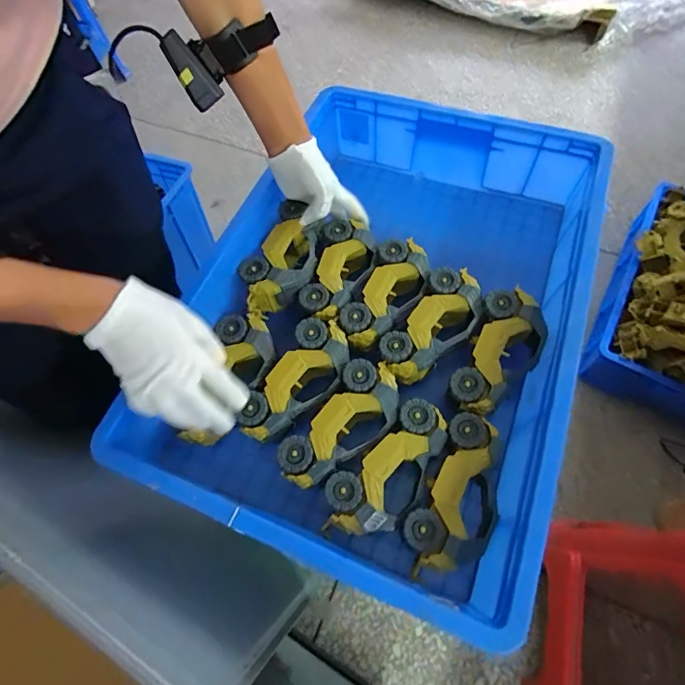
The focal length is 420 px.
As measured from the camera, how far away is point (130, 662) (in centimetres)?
31.1

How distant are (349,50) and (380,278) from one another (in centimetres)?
156.8

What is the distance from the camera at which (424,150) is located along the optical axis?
25.08 inches

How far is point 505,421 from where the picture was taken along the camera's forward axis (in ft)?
1.59

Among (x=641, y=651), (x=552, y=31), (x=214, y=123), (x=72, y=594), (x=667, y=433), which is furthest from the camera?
(x=552, y=31)

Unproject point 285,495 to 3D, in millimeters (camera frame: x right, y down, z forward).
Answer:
(-65, 175, 480)

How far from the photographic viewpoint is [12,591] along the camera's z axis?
1.489 ft

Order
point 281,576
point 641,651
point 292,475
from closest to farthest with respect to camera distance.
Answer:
point 292,475 < point 281,576 < point 641,651

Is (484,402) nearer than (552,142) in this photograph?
Yes

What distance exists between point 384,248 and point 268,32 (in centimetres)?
25.8

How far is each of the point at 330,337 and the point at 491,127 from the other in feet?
1.18

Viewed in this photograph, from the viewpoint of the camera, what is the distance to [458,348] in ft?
1.72

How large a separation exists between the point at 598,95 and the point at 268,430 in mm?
1782

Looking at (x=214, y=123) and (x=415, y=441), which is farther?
(x=214, y=123)

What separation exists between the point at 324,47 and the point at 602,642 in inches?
82.04

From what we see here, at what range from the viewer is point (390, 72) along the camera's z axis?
5.475 feet

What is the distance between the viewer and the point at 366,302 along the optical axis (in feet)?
1.69

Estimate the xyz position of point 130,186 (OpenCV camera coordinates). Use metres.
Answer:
(-0.242, -0.178, 0.481)

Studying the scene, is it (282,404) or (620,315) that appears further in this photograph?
(620,315)

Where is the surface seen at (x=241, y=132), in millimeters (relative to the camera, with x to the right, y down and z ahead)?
(-370, -766, 1538)

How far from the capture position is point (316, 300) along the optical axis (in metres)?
0.52

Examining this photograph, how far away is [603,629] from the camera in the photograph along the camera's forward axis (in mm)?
803

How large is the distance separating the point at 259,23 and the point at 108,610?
53.8 cm
